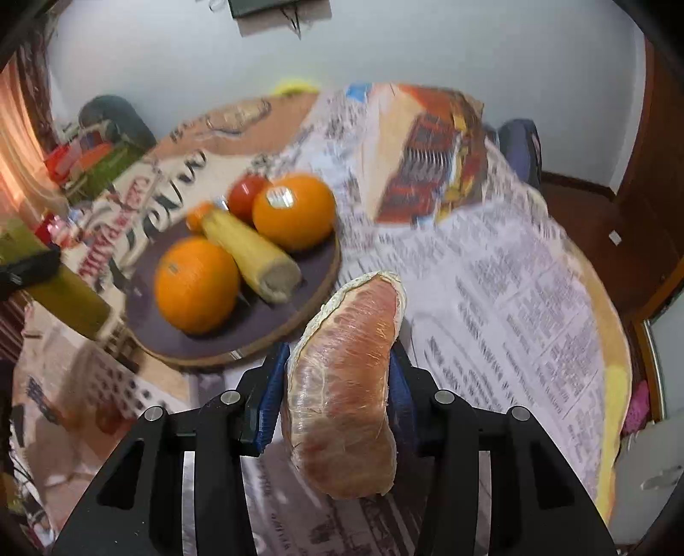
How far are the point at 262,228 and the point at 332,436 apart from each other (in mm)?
151

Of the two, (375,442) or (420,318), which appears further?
(420,318)

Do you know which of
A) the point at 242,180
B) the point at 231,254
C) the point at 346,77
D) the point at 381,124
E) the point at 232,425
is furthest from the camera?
the point at 346,77

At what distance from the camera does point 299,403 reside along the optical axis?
89 mm

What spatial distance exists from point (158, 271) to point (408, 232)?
0.19 meters

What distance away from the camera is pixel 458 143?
288 millimetres

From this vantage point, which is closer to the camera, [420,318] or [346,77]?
[420,318]

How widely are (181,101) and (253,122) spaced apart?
109.4 centimetres

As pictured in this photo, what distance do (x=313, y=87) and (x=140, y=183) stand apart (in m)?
0.98

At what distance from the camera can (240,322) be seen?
0.17m

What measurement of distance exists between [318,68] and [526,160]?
3.340 ft

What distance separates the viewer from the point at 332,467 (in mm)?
79

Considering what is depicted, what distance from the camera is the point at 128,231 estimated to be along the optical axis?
274 millimetres

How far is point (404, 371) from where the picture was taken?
3.56 inches

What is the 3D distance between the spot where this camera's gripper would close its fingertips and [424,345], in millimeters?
57

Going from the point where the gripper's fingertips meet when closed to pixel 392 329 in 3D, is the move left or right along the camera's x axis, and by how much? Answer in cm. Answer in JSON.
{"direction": "right", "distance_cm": 2.4}

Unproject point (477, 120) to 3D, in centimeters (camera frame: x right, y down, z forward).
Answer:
(25.4, -29.0, 35.3)

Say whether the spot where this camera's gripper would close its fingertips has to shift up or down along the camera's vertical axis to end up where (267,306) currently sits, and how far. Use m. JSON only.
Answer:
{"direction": "up", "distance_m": 0.020}

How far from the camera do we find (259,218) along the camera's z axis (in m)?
0.19

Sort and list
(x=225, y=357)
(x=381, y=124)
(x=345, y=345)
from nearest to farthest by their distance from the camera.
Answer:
(x=345, y=345) < (x=225, y=357) < (x=381, y=124)

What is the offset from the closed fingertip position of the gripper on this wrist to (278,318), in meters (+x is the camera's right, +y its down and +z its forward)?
(-0.036, -0.014, 0.035)

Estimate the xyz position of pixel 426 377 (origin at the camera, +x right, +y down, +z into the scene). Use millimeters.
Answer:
(33, 34, 87)

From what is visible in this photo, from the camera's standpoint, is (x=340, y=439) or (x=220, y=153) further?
(x=220, y=153)

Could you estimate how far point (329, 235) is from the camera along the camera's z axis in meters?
0.21

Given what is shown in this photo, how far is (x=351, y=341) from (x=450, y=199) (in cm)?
19.2

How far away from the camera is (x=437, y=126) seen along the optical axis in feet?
0.99

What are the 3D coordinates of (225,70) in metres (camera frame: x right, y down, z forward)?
(-0.524, -1.017, 0.876)
